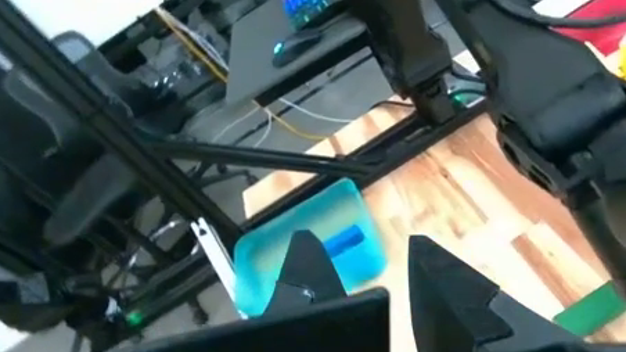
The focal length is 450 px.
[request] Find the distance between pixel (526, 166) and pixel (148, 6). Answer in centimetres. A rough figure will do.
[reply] roughly 310 cm
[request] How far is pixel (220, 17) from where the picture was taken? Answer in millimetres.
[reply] 3137 mm.
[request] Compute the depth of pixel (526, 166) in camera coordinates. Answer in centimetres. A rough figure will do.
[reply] 26 cm.
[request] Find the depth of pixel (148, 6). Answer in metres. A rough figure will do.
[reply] 2.94 m, roughly.
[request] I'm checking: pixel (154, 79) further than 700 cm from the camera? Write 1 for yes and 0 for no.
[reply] 0
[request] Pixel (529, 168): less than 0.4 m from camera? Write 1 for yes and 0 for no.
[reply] 1
